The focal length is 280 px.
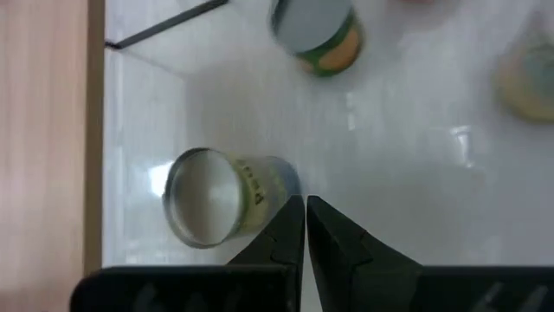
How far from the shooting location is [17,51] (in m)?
0.210

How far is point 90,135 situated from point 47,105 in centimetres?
5.0

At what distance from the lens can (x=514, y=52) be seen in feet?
0.640

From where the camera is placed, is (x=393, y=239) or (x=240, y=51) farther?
(x=240, y=51)

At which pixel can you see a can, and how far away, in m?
(220, 195), 0.183 m

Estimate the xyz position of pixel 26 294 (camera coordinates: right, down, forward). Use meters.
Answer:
(-0.166, 0.089, 0.182)

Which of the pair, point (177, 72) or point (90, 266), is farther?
point (177, 72)

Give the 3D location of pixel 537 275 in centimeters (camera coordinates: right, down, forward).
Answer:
(3.2, 1.5, 3.5)

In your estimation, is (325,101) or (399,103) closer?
(399,103)

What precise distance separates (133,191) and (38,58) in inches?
8.02

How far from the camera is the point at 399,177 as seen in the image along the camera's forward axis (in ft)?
0.734

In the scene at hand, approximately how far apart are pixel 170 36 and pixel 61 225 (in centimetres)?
26.5

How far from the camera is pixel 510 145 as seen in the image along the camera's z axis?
19.3cm

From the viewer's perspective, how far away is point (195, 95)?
32.5cm

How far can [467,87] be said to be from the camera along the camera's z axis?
20.6 centimetres

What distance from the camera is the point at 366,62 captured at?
0.241m

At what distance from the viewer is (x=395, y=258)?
6.0 centimetres

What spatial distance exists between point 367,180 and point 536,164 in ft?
0.364
